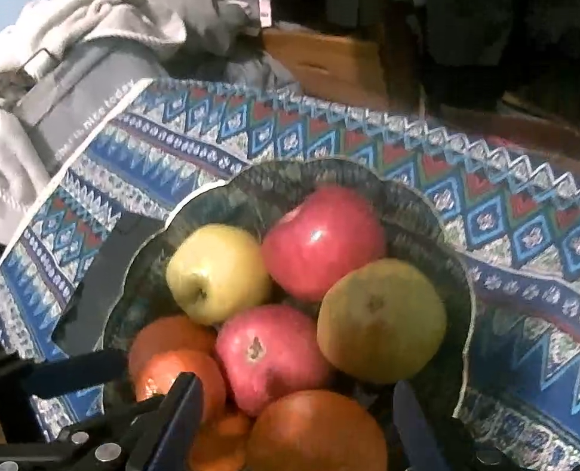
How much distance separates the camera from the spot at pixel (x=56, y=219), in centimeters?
40.6 cm from the camera.
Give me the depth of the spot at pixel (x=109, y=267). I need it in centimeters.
It's about 33.3 cm away.
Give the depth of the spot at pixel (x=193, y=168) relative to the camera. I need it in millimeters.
It's 357 mm away.
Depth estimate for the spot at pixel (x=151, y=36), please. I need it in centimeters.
Estimated at 48.9 cm.
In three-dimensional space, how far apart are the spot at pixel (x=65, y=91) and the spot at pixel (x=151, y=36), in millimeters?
156 mm or so.
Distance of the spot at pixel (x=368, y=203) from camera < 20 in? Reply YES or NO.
YES
